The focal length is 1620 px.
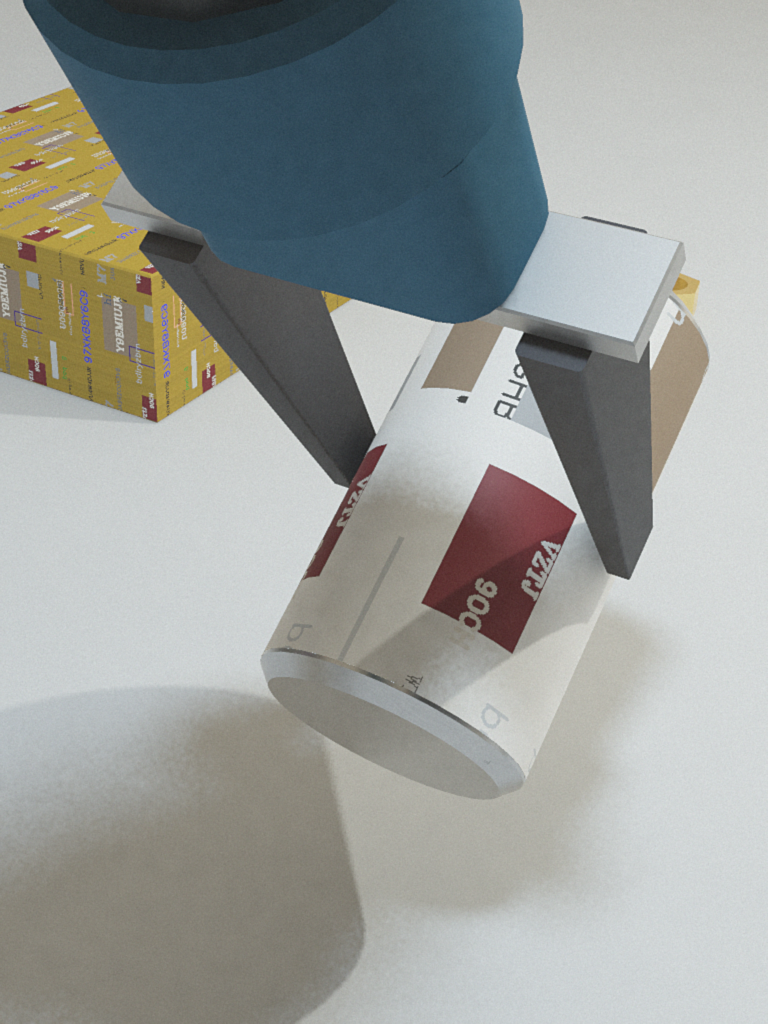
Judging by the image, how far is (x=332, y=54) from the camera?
209 millimetres

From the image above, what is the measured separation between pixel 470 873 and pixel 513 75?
0.226 meters

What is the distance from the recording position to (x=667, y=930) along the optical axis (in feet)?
1.285

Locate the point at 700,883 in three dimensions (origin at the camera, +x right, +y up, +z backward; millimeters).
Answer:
(79, -93, -406)

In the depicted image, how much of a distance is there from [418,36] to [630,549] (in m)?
0.165

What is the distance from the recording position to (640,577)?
0.525 metres

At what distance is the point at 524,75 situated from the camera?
101.2cm

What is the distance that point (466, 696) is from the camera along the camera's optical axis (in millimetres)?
341

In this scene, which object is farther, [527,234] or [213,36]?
[527,234]

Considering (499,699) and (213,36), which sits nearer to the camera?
(213,36)

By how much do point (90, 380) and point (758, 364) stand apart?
26.9cm

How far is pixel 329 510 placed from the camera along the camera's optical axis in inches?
21.83

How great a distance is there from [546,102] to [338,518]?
0.652 metres

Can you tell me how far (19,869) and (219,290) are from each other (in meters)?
0.169

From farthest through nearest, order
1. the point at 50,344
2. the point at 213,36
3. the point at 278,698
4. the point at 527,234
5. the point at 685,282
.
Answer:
the point at 685,282 > the point at 50,344 > the point at 278,698 > the point at 527,234 > the point at 213,36

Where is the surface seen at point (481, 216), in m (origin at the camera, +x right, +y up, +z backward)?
(0.015, 0.046, -0.254)

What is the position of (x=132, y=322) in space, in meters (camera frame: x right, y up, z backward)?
(-0.091, 0.069, -0.587)

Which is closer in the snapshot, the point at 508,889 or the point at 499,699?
the point at 499,699

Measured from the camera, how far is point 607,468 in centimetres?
31.0

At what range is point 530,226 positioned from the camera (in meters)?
0.273

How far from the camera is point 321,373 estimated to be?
14.23 inches

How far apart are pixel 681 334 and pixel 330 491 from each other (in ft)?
0.685

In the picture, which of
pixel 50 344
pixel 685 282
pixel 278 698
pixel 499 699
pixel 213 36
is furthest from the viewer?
pixel 685 282
